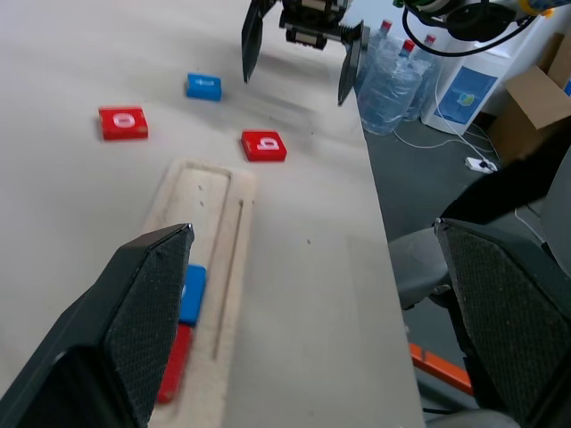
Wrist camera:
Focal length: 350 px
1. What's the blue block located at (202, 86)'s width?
3.2 cm
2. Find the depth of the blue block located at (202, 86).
31.6 cm
